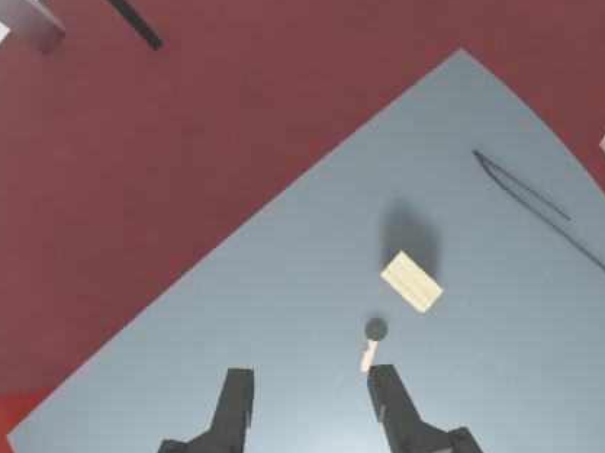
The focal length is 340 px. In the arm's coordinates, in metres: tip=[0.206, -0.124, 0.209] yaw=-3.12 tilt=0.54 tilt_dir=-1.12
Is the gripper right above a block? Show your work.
Block: pixel (411, 282)
Going straight down, the gripper lands at: (348, 330)
Error right in the image ≈ 0.059 m
Error up in the image ≈ 0.043 m
Image right, in the arm's axes = (cos(yaw), sin(yaw)) = (cos(-3.12), sin(-3.12)) = (-1.000, -0.022)
Image up, in the arm's axes = (-sin(yaw), cos(yaw)) = (0.022, -1.000)
Move = error right × image right + error up × image up = 0.059 × (-1.000, -0.022) + 0.043 × (0.022, -1.000) = (-0.058, -0.044) m
Target = tip + move = (0.206, -0.124) + (-0.058, -0.044) = (0.148, -0.168) m
Distance to move = √((-0.058)² + (-0.044)²) = 0.073 m
Lined up (within 0.02 m)? 0.073 ≥ 0.02, so no
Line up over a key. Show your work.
Key: pixel (373, 337)
Going straight down, the gripper lands at: (348, 330)
Error right in the image ≈ 0.025 m
Error up in the image ≈ -0.008 m
Image right, in the arm's axes = (cos(yaw), sin(yaw)) = (cos(-3.12), sin(-3.12)) = (-1.000, -0.022)
Image up, in the arm's axes = (-sin(yaw), cos(yaw)) = (0.022, -1.000)
Move = error right × image right + error up × image up = 0.025 × (-1.000, -0.022) + (-0.008) × (0.022, -1.000) = (-0.025, 0.007) m
Target = tip + move = (0.206, -0.124) + (-0.025, 0.007) = (0.181, -0.117) m
Distance to move = √((-0.025)² + 0.007²) = 0.026 m
Lined up before the move (within 0.02 m)? 0.026 ≥ 0.02, so no
